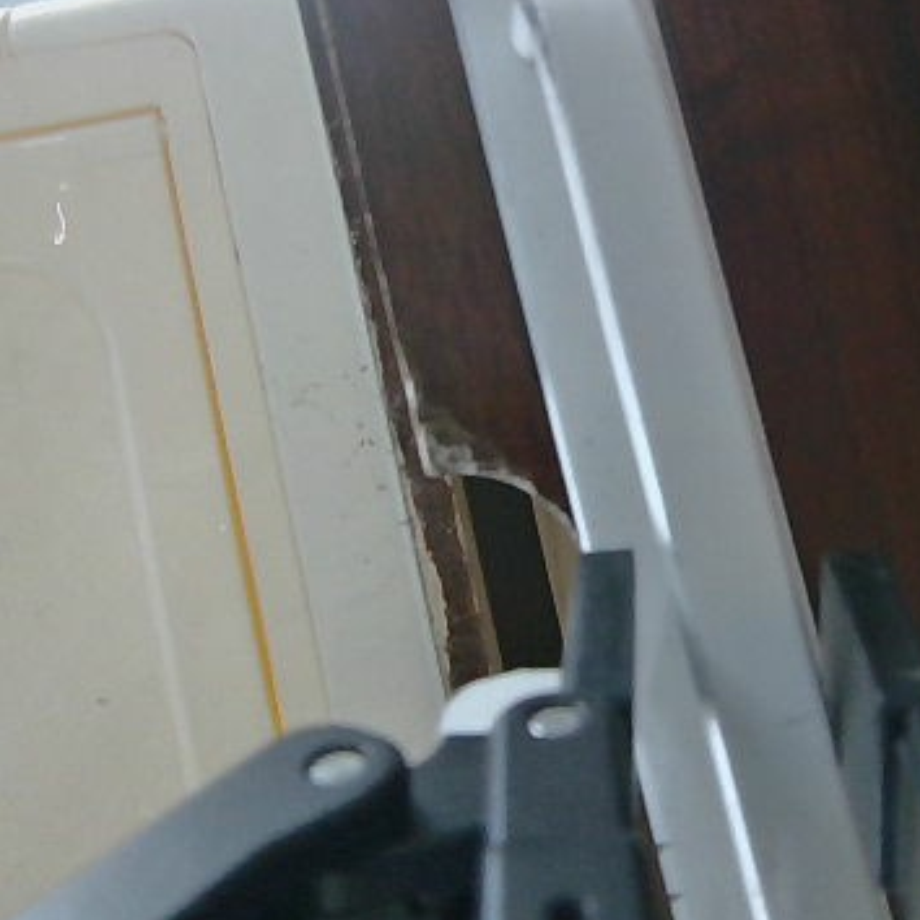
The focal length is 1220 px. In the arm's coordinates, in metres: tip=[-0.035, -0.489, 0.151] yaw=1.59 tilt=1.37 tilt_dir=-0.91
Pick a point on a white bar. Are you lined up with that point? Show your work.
White bar: pixel (664, 456)
Going straight down, the gripper lands at: (729, 597)
Gap right in the image: about -0.009 m
Gap up in the image: about 0.022 m
Image right, in the arm's axes = (cos(yaw), sin(yaw)) = (cos(1.59), sin(1.59)) = (-0.019, 1.000)
Image up, in the arm's axes = (-sin(yaw), cos(yaw)) = (-1.000, -0.019)
Move = gap right * image right + gap up * image up = -0.009 * (-0.019, 1.000) + 0.022 * (-1.000, -0.019) = (-0.022, -0.009) m
Target = tip + move = (-0.035, -0.489) + (-0.022, -0.009) = (-0.057, -0.498) m
Distance to move = sqrt((-0.022)^2 + (-0.009)^2) = 0.024 m
Lined up (within 0.02 m)? 0.024 >= 0.02, so no
